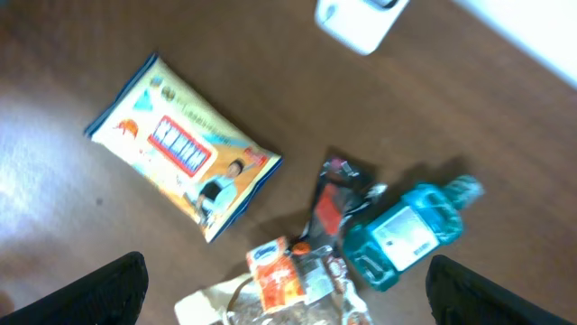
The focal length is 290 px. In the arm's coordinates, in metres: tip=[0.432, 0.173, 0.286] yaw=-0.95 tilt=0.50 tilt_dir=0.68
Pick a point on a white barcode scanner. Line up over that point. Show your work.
White barcode scanner: pixel (357, 21)
Where the gripper would land: (293, 204)
Error right in the image ~ 0.075 m
Error up in the image ~ 0.220 m
Image right, in the arm's axes = (cos(yaw), sin(yaw)) = (cos(-0.95), sin(-0.95)) = (0.582, -0.813)
Image up, in the arm's axes = (-sin(yaw), cos(yaw)) = (0.813, 0.582)
Move = error right * image right + error up * image up = 0.075 * (0.582, -0.813) + 0.220 * (0.813, 0.582) = (0.223, 0.067) m
Goal = tip + move = (0.432, 0.173) + (0.223, 0.067) = (0.655, 0.240) m
Distance to move = sqrt(0.223**2 + 0.067**2) = 0.233 m
Lined up to begin with (within 0.02 m)? 0.233 >= 0.02, so no
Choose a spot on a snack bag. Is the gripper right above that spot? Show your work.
Snack bag: pixel (160, 127)
Where the gripper would land: (293, 204)
Error right in the image ~ -0.170 m
Error up in the image ~ 0.098 m
Image right, in the arm's axes = (cos(yaw), sin(yaw)) = (cos(-0.95), sin(-0.95)) = (0.582, -0.813)
Image up, in the arm's axes = (-sin(yaw), cos(yaw)) = (0.813, 0.582)
Move = error right * image right + error up * image up = -0.170 * (0.582, -0.813) + 0.098 * (0.813, 0.582) = (-0.019, 0.195) m
Goal = tip + move = (0.432, 0.173) + (-0.019, 0.195) = (0.413, 0.368) m
Distance to move = sqrt((-0.019)**2 + 0.195**2) = 0.196 m
Lined up (within 0.02 m)? 0.196 >= 0.02, so no
